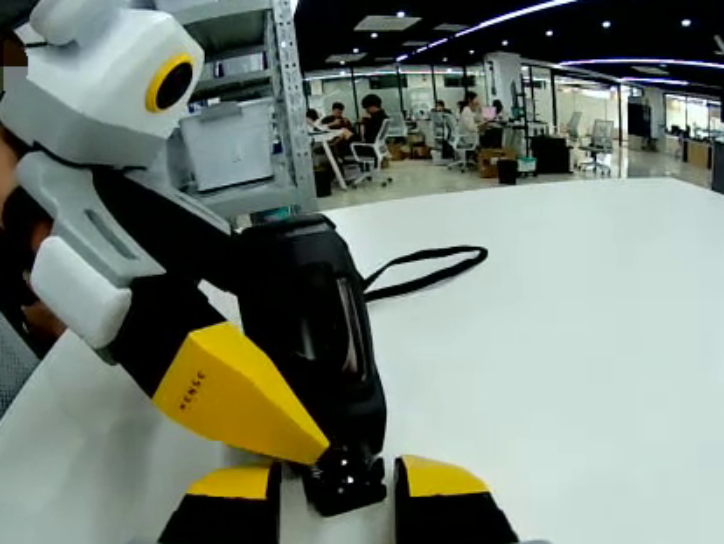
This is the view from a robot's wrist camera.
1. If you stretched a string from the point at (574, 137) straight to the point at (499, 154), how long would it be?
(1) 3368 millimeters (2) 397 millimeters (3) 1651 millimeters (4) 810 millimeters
3
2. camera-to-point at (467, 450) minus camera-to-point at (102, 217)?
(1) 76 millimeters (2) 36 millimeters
2
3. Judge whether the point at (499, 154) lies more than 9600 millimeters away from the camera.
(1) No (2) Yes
1
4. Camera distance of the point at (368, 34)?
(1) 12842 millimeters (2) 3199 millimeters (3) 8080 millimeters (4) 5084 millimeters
4
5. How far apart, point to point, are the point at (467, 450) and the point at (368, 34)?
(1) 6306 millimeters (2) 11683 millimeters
1
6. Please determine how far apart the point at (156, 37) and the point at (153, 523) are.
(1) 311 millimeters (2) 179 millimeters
2
